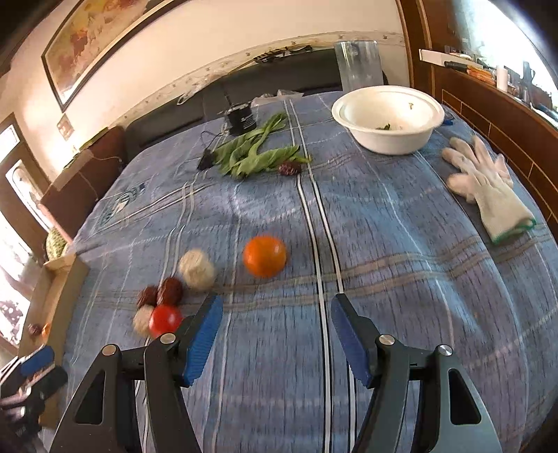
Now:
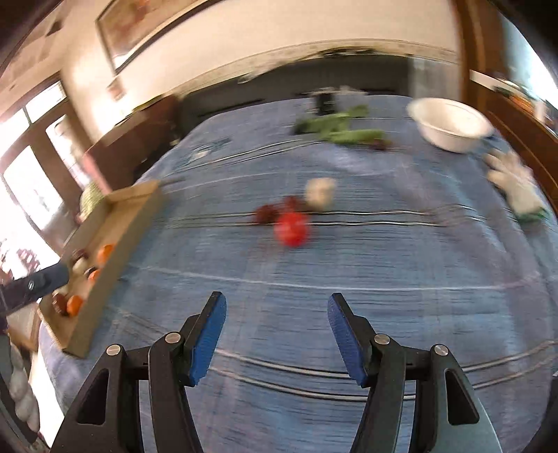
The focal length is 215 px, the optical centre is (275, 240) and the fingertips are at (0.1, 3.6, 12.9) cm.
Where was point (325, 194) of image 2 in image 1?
[197, 276]
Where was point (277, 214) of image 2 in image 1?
[156, 301]
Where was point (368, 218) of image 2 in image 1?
[253, 296]
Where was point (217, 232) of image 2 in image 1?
[118, 315]
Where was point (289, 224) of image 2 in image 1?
[157, 322]
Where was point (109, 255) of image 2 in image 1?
[47, 337]
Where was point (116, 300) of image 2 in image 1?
[66, 378]
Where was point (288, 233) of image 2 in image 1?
[158, 332]
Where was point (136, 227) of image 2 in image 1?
[63, 304]
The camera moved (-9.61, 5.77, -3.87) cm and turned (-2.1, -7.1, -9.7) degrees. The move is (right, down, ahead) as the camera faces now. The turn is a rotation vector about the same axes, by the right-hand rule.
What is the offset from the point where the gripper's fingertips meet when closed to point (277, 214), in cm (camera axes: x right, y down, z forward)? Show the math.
Same point in image 1: (156, 301)
Lens distortion: too large to triangulate
Depth by eye ≈ 22.3 cm
Right of the camera = (x - centre x) · depth / focal length = (277 - 275) · 22.3 / 215 = 0.2 cm
Down from the camera = (y - centre y) · depth / focal length = (214 - 240) · 22.3 / 215 = -2.7 cm
From the fingertips = (right, down, depth) - fingertips = (0.2, -2.7, 22.3) - (0.1, 3.6, 12.9) = (0.1, -6.3, 9.4) cm
Is that point where the fingertips would close? no
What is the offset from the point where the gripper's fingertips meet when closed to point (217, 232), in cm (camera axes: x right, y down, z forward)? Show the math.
Same point in image 1: (118, 315)
Lens distortion: too large to triangulate
Depth by eye ≈ 24.2 cm
Right of the camera ≈ -6.7 cm
Down from the camera ≈ -0.9 cm
From the fingertips = (right, down, depth) - fingertips = (-6.7, -0.9, 24.2) - (0.1, 3.6, 12.9) = (-6.8, -4.5, 11.3) cm
Is that point where the fingertips would close? no
